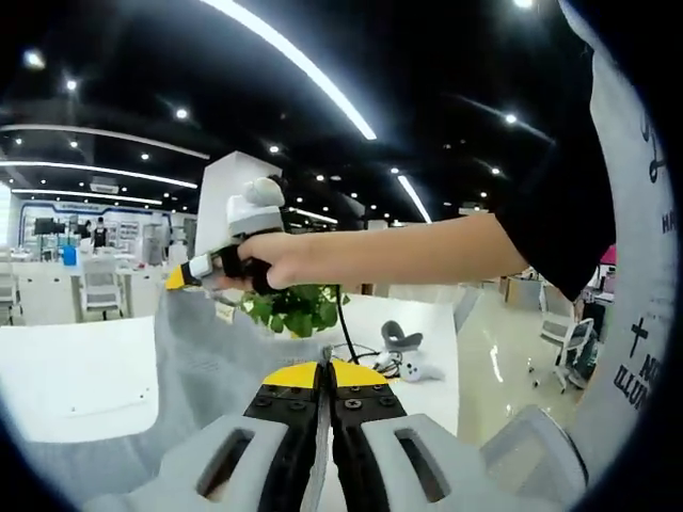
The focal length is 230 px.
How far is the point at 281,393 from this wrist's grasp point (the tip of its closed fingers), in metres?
0.049

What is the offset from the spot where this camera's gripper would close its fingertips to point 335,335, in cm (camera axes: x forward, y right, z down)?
(78.2, 1.3, 26.6)

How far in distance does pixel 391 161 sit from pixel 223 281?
165.97 inches

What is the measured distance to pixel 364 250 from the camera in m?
0.212

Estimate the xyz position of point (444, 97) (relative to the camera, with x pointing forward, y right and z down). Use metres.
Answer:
(2.070, 1.422, -2.063)

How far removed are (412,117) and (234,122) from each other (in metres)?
2.570

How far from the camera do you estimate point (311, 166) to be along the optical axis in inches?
163.04

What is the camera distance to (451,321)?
3.741ft

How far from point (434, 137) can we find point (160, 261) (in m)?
4.658

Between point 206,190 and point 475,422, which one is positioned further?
point 206,190

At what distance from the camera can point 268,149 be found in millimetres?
3495

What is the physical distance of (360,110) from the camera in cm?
213.8

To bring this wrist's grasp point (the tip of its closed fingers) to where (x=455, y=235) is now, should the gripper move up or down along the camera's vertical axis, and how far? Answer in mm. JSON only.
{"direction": "up", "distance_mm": 73}

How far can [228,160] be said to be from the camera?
328.6cm

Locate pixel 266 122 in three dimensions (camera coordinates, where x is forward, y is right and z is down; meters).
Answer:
(2.752, -0.971, -1.994)

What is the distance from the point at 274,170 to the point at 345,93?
2331mm

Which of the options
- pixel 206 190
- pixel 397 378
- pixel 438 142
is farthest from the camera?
pixel 206 190

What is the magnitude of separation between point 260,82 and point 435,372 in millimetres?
3029

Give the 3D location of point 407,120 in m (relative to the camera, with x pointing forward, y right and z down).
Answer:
(2.665, 1.059, -1.991)

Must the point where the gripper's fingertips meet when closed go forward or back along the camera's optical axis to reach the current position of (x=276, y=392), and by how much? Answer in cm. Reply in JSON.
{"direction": "back", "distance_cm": 4.4}

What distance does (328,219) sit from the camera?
5.145 metres

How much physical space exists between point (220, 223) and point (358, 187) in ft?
10.221

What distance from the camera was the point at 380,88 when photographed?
2083mm

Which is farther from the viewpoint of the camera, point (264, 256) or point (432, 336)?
point (432, 336)

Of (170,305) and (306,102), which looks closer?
(170,305)

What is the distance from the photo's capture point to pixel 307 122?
284.2cm

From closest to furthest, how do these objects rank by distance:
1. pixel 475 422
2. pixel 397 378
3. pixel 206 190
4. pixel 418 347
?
pixel 397 378 < pixel 418 347 < pixel 475 422 < pixel 206 190
